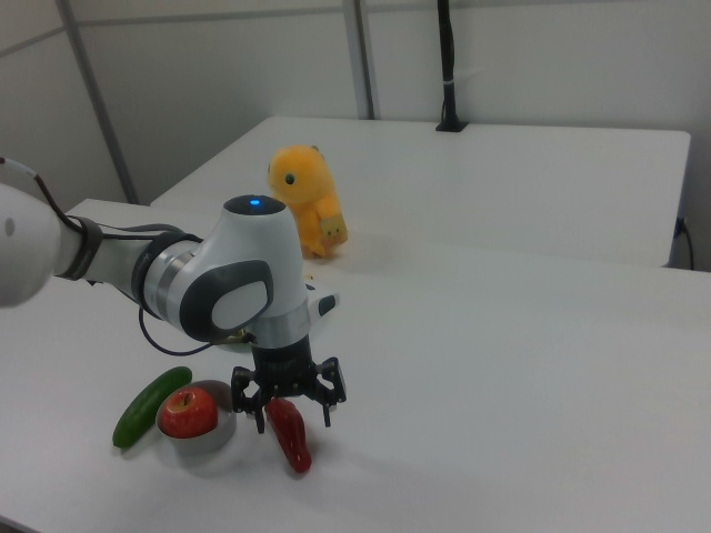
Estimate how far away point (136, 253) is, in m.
0.75
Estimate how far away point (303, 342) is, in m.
0.84
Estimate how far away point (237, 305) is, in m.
0.72
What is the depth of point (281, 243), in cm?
75.2
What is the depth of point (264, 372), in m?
0.85
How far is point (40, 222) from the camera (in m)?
0.56
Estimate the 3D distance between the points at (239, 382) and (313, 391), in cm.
9.8
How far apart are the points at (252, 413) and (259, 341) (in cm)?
14.7
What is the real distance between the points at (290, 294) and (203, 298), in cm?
12.5
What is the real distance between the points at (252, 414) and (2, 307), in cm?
42.2
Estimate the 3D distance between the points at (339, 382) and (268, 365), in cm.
10.4
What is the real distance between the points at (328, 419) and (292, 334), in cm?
17.0
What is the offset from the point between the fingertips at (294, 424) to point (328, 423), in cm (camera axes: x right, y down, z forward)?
4.7, -0.5, -1.4
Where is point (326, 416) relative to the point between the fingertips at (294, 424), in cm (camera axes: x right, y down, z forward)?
4.4, -1.5, -2.0
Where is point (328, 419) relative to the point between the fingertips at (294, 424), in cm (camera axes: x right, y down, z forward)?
4.7, -1.2, -1.8
